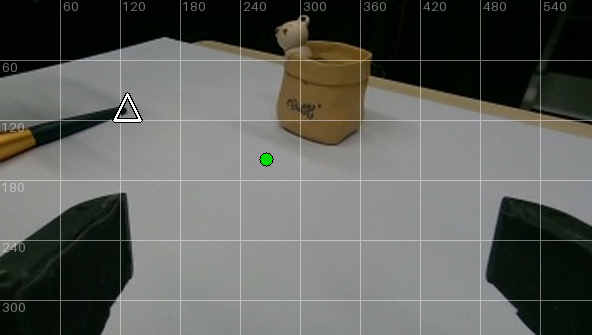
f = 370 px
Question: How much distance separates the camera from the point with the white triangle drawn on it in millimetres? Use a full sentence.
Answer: The camera is separated from the point with the white triangle drawn on it by 418 millimetres.

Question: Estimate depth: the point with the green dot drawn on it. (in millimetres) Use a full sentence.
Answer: Relative to the camera, the point with the green dot drawn on it sits at a depth of 325 millimetres.

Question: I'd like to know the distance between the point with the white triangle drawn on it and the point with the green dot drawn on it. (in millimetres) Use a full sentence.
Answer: From the point with the white triangle drawn on it to the point with the green dot drawn on it it is 203 millimetres.

